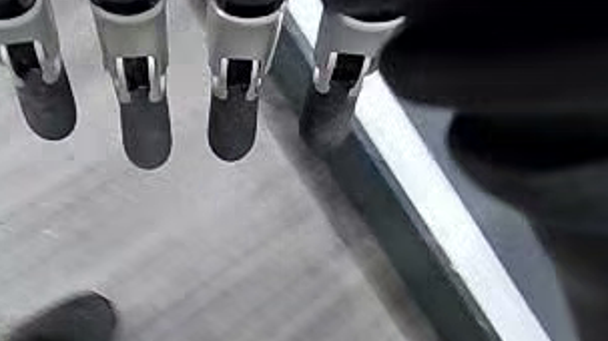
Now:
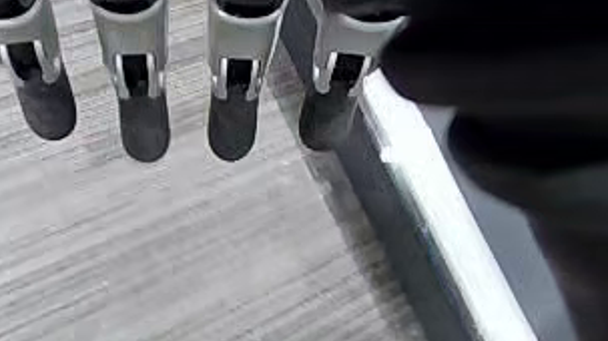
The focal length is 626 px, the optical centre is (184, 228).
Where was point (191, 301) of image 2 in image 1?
[144, 238]
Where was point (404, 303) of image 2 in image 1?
[360, 212]
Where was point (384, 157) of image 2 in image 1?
hidden
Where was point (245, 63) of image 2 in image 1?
on the gripper
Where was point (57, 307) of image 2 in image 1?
[5, 262]
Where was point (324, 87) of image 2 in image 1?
on the gripper
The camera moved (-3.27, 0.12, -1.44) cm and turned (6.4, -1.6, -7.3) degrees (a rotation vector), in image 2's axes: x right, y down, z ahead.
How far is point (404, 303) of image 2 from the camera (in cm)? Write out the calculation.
Match in image 1: (360, 212)
Lens distortion: small
Corrected for the turn = (360, 212) rotated by (-6.4, 1.6, 7.3) degrees = (376, 306)
Parallax in x = 376 - 404 = -28 px
Pixels from centre = 376 - 184 = 192 px
Depth = (focal length * move right - pixels from centre * move ahead) / parallax = (626 * (-3.27) - 192 * (-1.44)) / (-28) = (-2047.02 - (-276.48)) / (-28) = -1770.54 / (-28) = 63.2 cm
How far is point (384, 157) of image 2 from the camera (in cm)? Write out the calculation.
Match in image 1: hidden, so can't triangulate
Depth by eye ~ 53.2 cm
